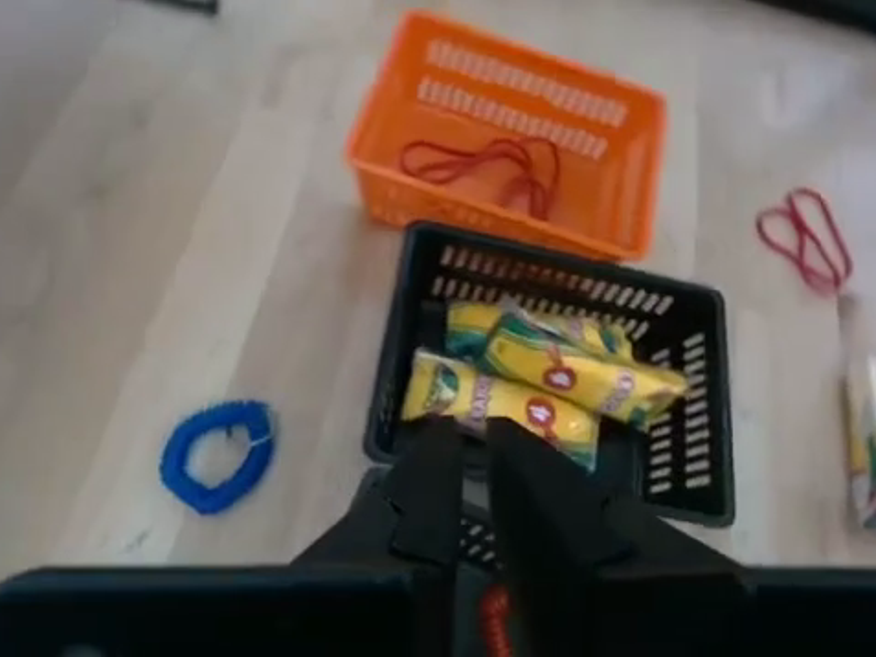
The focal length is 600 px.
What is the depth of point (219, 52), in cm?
36.3
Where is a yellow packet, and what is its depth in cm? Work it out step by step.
Pixel: (452, 389)
Endpoints: (410, 384), (598, 436)
Apparent size = √((598 - 410)² + (436 - 384)²) = 195 px
Actual size ≈ 9.1 cm
Depth = focal length · actual size / apparent size = 600 · 9.1 / 195 = 28.0 cm
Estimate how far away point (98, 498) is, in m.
0.257
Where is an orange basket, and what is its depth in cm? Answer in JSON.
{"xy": [469, 90], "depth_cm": 35.0}
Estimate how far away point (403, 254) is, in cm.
26.6
